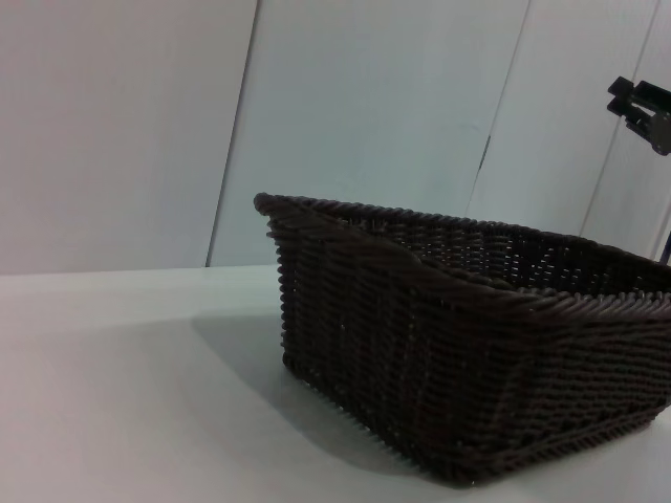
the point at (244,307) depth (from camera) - 0.657 m
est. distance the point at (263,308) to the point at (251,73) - 0.245 m
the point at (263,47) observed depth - 0.656 m
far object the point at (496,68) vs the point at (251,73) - The point at (496,68)
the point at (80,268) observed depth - 0.648 m
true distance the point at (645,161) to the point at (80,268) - 1.115 m
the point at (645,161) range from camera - 1.295 m
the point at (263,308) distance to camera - 0.669 m
